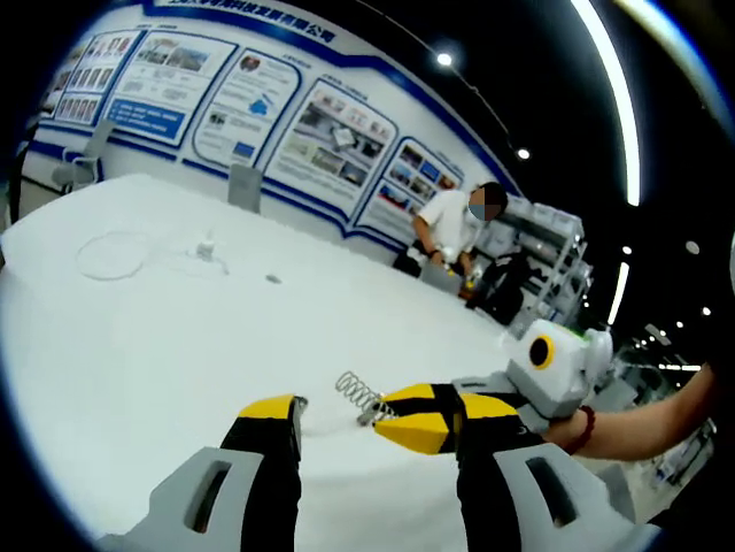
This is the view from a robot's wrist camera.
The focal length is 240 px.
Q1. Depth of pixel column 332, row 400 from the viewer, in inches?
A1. 11.6 inches.

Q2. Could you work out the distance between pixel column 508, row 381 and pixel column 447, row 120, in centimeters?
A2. 286.8 centimeters.

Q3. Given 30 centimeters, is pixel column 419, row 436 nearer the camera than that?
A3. Yes.

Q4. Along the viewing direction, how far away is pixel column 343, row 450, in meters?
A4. 0.227 meters.

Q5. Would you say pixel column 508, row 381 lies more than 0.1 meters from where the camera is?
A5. Yes.

